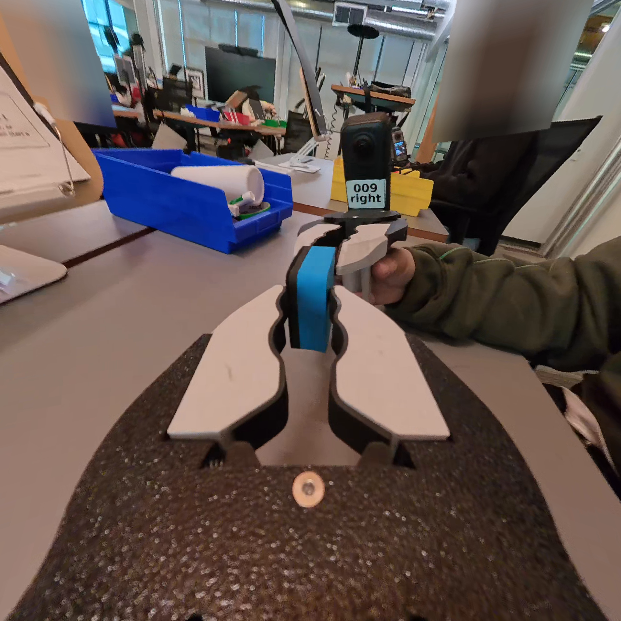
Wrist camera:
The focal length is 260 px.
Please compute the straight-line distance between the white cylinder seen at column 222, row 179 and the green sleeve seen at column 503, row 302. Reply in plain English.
distance from the white cylinder seen at column 222, row 179 to the green sleeve seen at column 503, row 302 is roughly 50.0 centimetres
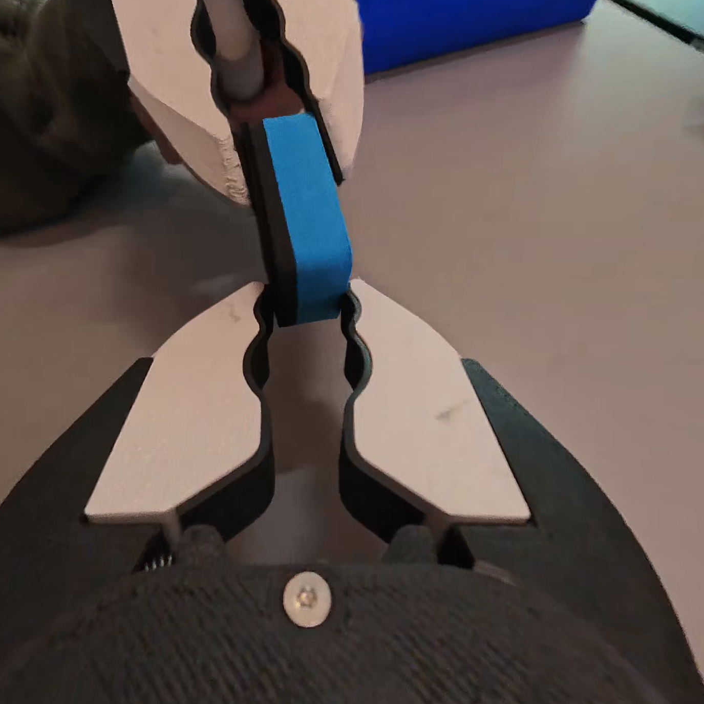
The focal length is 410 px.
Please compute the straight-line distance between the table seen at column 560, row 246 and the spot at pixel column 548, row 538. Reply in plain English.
distance from the table seen at column 560, row 246 to the spot at pixel column 548, row 538 is roughly 20.8 centimetres
